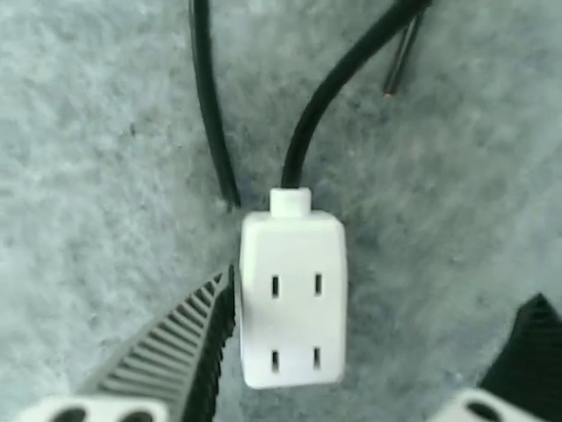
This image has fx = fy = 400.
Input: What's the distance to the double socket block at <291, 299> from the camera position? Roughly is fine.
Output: Roughly 107 millimetres.
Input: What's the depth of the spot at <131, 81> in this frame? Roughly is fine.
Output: 108 millimetres, roughly.
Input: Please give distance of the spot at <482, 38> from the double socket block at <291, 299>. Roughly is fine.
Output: That's roughly 89 millimetres.
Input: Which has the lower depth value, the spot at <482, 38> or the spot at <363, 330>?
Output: The spot at <482, 38> sits closer.
